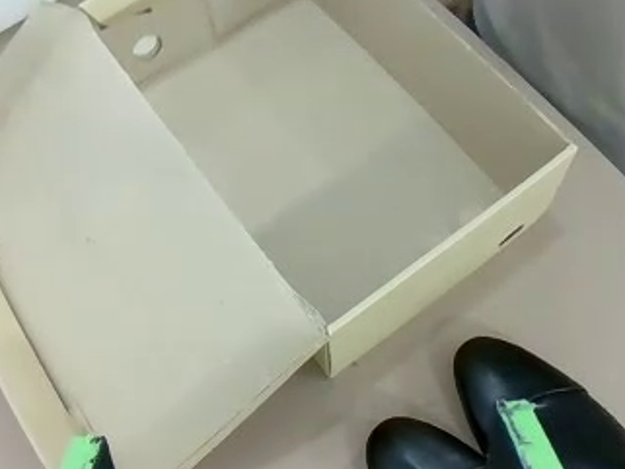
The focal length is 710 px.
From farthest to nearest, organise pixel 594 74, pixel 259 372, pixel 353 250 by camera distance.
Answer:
pixel 594 74 > pixel 353 250 > pixel 259 372

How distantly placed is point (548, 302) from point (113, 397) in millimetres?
336

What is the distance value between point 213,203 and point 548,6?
371 mm

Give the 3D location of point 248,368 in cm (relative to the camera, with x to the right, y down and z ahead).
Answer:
(-4.0, 8.3, 43.4)

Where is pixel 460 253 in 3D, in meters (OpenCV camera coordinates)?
(0.097, 0.013, 0.459)

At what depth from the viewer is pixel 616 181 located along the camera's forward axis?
57.4 centimetres

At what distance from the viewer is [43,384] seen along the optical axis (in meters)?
0.515

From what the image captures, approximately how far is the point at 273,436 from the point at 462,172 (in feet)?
0.866

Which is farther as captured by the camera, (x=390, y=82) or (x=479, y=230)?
(x=390, y=82)

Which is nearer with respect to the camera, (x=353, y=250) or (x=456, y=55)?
(x=456, y=55)

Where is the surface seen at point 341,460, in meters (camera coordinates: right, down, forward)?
(0.021, 0.162, 0.493)

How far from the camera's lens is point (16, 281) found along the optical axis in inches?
21.87

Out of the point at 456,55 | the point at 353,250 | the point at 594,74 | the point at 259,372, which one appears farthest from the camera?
the point at 594,74

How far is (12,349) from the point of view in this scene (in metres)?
0.518

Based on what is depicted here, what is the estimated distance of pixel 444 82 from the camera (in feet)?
1.808

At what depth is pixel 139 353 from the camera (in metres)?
0.479

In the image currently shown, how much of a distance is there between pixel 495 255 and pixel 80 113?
0.341 meters

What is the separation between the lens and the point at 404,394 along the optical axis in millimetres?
510

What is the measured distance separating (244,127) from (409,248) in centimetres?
17.9

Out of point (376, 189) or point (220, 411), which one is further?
point (376, 189)

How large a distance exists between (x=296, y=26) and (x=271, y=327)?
0.344 metres

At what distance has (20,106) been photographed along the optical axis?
553 millimetres

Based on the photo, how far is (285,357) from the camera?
1.382ft
